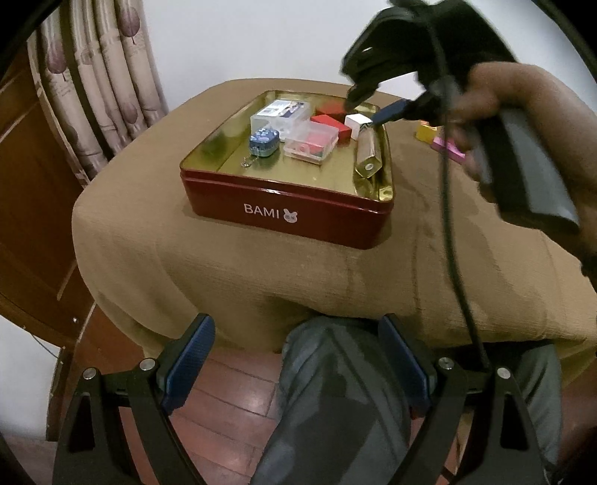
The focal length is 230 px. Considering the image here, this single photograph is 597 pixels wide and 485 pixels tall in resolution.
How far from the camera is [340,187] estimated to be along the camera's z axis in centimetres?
22.8

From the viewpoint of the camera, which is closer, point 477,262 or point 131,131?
point 477,262

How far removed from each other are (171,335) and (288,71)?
74.0cm

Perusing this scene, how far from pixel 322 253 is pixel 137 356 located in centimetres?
81.8

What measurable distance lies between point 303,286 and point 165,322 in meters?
0.316

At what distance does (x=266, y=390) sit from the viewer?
577 millimetres

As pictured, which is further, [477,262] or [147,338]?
[147,338]

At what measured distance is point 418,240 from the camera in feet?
0.624

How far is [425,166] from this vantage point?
263mm

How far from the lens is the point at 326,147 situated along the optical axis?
0.795 feet

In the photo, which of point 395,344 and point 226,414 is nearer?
point 395,344

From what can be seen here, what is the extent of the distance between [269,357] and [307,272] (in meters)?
0.558

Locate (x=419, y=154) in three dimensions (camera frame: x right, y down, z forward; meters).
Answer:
(0.181, -0.146, 0.283)

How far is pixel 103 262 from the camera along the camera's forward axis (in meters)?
0.249

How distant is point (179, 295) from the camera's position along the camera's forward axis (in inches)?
9.49

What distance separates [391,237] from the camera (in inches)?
7.49

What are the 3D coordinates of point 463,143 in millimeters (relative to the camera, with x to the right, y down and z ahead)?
(105, -69, 104)

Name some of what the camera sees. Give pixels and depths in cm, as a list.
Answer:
- red tin (284, 213): 16.7 cm
